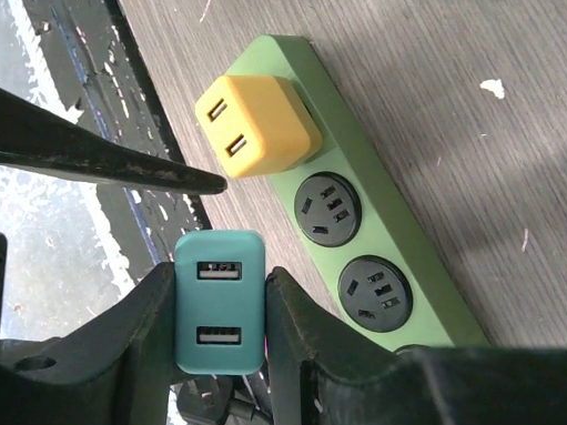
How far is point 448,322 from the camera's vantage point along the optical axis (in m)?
0.215

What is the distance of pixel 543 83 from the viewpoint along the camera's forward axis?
7.78 inches

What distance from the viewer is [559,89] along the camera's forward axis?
19.5 centimetres

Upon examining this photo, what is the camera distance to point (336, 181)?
0.224 metres

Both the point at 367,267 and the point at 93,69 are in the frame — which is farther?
the point at 93,69

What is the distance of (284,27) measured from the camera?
0.262 meters

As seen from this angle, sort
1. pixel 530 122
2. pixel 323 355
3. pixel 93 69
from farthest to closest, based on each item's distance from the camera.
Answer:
pixel 93 69
pixel 530 122
pixel 323 355

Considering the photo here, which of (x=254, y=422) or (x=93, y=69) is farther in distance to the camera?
(x=93, y=69)

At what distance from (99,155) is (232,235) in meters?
0.043

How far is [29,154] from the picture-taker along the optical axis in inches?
4.53

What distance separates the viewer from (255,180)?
0.295 m

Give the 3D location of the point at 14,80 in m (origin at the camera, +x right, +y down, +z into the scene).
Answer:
(-0.272, -0.134, 0.459)

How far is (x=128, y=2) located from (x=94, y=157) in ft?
0.850

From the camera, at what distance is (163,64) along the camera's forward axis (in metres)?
0.327

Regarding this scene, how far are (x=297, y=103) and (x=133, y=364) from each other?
0.546ft

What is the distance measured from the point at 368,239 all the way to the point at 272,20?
0.437ft

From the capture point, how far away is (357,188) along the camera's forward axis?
22.3cm

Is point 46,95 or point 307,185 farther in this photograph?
point 46,95

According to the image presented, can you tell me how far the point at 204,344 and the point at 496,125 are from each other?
154mm

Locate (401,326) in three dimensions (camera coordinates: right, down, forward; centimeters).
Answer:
(5.2, 5.1, 22.1)

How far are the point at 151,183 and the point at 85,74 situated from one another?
0.956 feet

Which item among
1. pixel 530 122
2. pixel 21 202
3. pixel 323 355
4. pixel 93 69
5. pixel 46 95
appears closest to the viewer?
pixel 323 355

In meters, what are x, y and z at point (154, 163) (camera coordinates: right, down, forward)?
(-0.038, -0.014, 0.139)
